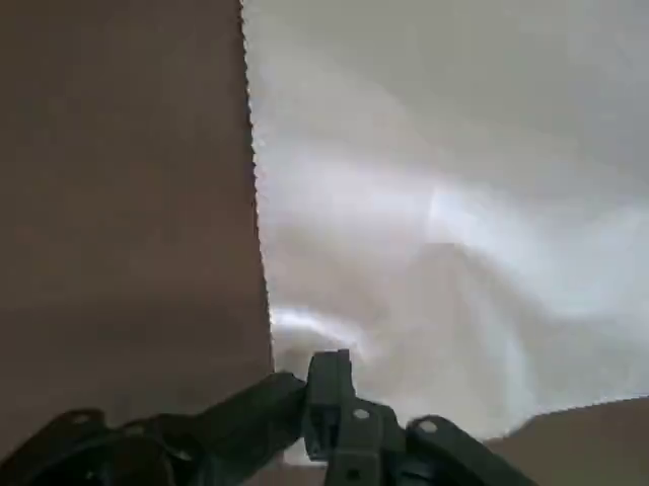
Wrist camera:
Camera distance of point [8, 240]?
6.6 inches.
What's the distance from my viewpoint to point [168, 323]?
7.4 inches.
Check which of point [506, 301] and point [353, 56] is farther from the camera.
Point [506, 301].
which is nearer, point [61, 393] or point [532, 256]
Point [61, 393].
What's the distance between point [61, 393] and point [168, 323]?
2.3 inches.
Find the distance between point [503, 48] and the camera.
8.4 inches.
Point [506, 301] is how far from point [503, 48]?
5.6 inches.
